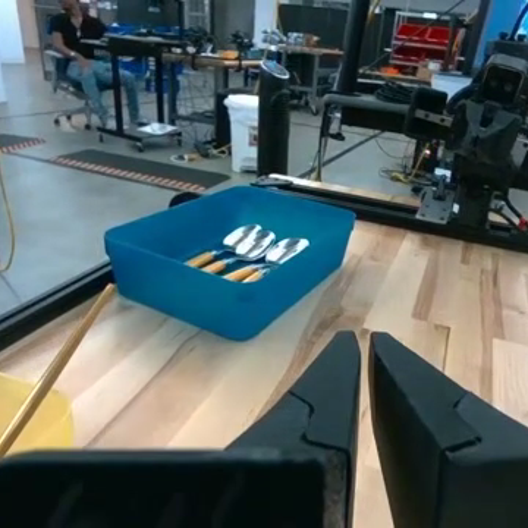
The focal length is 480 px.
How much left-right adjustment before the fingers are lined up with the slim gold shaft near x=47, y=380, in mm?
165 to the left
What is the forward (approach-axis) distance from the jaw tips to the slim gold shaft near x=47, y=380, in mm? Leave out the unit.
132
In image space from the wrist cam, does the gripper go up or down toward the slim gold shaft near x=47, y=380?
down
